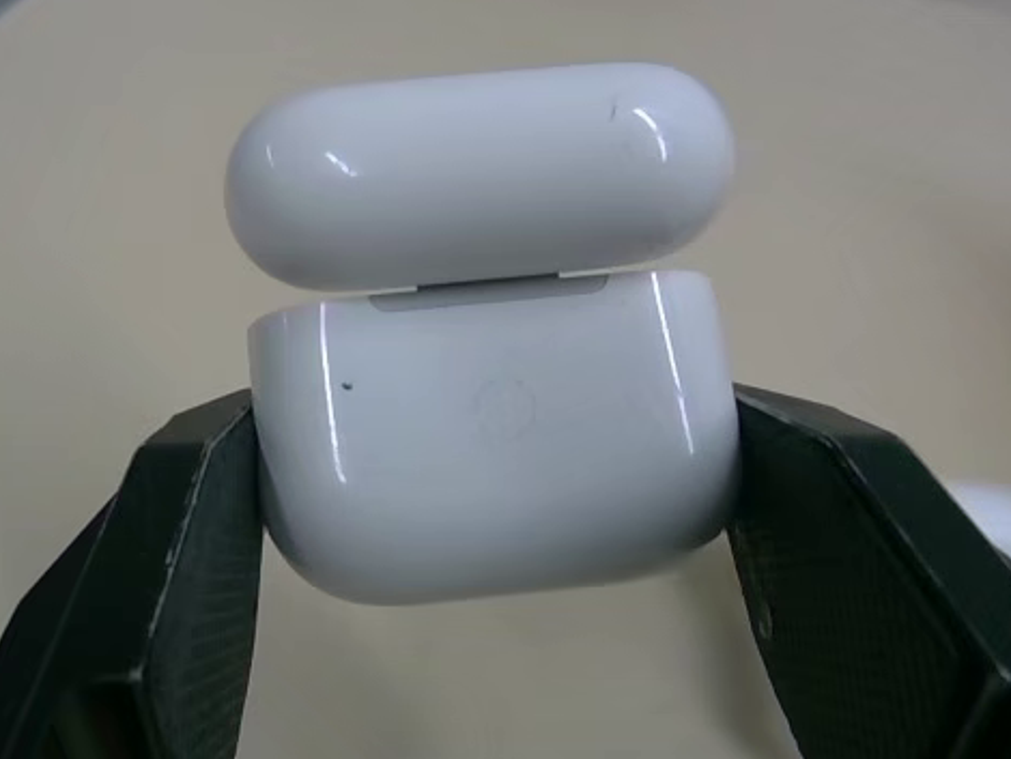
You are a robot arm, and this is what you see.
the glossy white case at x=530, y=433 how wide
about 3.1 cm

